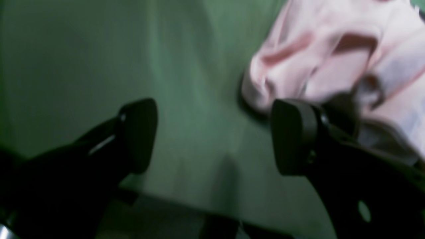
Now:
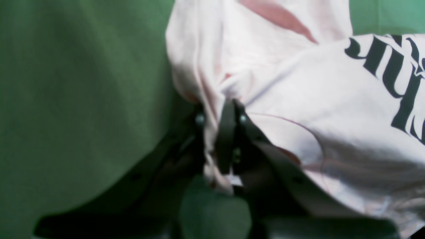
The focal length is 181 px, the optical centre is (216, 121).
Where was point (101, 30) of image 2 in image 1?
out of view
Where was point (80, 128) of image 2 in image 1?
[188, 67]
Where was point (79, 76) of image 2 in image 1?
[191, 24]
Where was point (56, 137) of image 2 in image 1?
[169, 71]
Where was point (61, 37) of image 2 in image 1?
out of view
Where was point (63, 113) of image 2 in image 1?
[177, 52]
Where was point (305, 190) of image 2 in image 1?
on the gripper
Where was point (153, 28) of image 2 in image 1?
out of view
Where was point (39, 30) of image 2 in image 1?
out of view
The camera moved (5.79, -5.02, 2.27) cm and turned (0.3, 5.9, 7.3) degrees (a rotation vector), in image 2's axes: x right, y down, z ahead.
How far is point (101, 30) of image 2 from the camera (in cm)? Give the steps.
In image 1: out of view, so can't triangulate
Depth ≈ 15.1 cm
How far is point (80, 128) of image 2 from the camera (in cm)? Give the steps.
In image 1: (188, 67)
Lens distortion: small
Corrected for the turn = (188, 67) rotated by (-0.3, -5.9, -7.3) degrees = (162, 72)
Parallax in x = 162 − 80 = 82 px
Pixels from centre = 162 − 216 = -54 px
Depth = (focal length × move right − pixels from centre × move ahead) / parallax = (181 × 5.79 − (-54) × 2.27) / 82 = (1047.99 − (-122.58)) / 82 = 1170.57 / 82 = 14.3 cm
